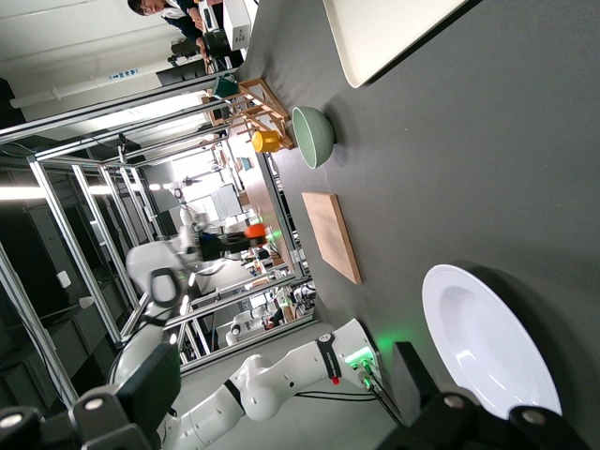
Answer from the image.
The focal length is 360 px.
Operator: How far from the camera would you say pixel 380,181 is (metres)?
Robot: approximately 0.611 metres
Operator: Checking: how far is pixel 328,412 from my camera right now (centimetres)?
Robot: approximately 105.1 centimetres
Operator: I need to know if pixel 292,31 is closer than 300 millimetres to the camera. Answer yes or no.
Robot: no
